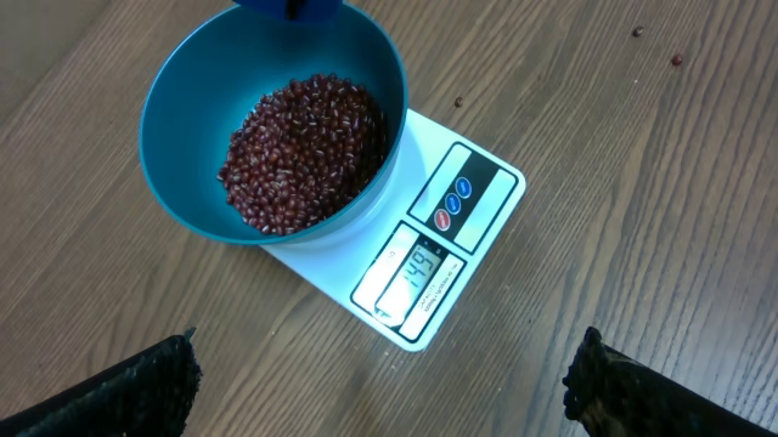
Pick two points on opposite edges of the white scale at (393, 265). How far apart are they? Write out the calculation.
Actual span ≈ 15.1 cm
Edges: (340, 304), (460, 136)
Apparent span = sqrt((460 - 340)^2 + (304 - 136)^2) = 206 px
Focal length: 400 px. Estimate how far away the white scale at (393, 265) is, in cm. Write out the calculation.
Distance from the camera = focal length * actual span / apparent span = 400 * 15.1 / 206 = 29.3 cm
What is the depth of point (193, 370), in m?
0.096
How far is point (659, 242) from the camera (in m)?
0.273
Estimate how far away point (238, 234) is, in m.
0.245
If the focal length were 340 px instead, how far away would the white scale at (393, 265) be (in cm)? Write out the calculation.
Distance from the camera = focal length * actual span / apparent span = 340 * 15.1 / 206 = 24.9 cm
